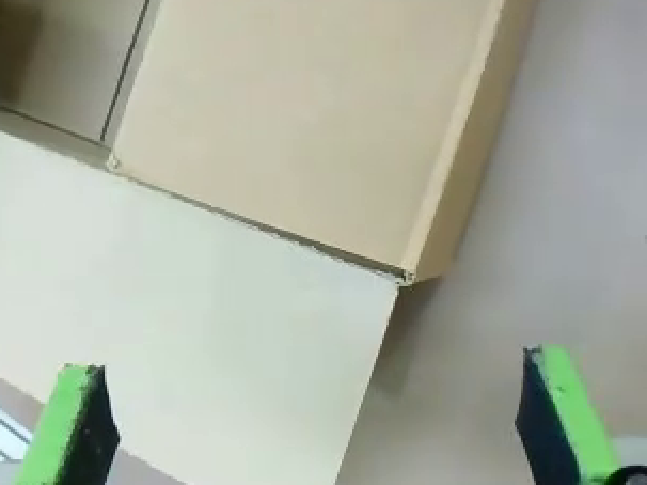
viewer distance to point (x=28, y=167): 360 mm
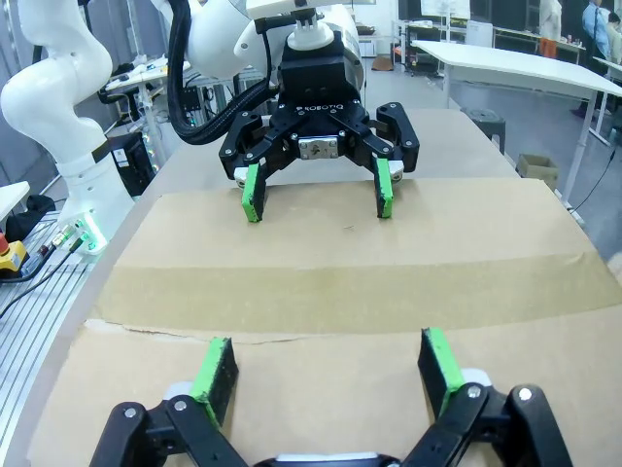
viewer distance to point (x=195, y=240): 234 mm
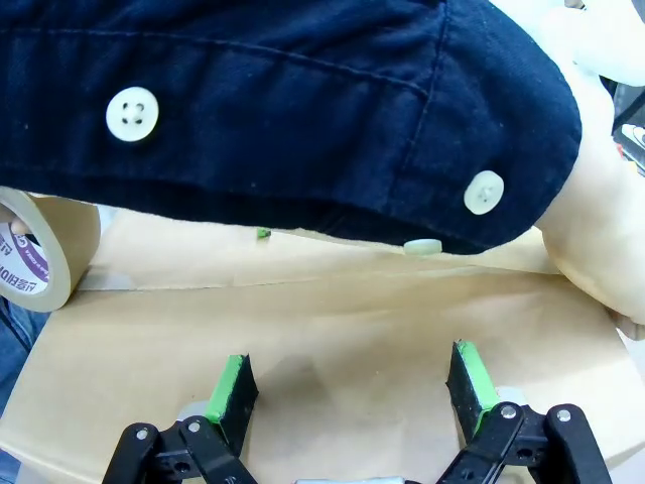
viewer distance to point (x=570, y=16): 431 mm
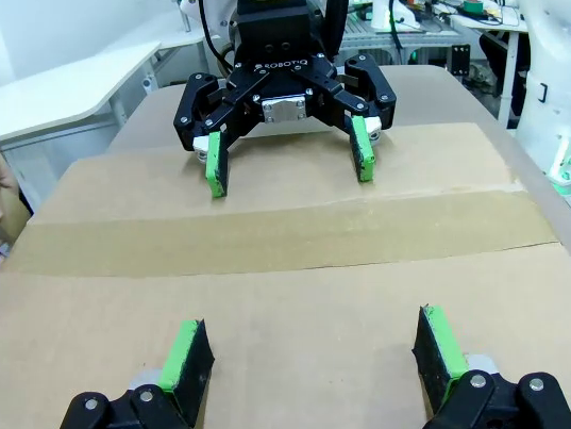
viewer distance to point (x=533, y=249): 175 mm
